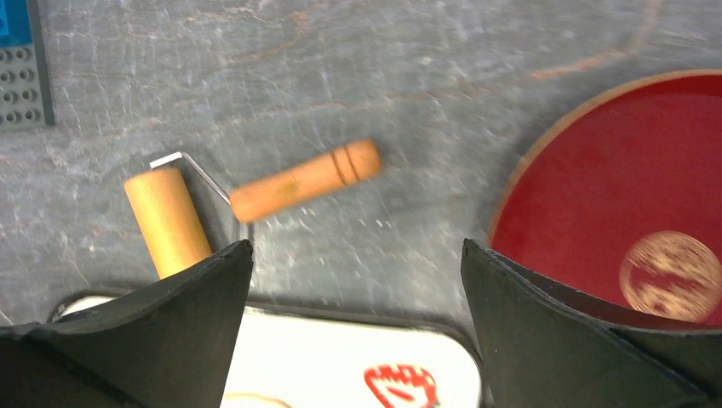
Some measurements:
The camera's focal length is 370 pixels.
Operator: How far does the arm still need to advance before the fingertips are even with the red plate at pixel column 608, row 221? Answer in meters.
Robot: 0.087 m
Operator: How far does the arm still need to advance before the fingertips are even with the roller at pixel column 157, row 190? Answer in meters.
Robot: 0.095 m
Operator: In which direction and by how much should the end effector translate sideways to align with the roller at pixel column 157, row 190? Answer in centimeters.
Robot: 14.5 cm left
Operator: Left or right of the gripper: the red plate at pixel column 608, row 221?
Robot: Right
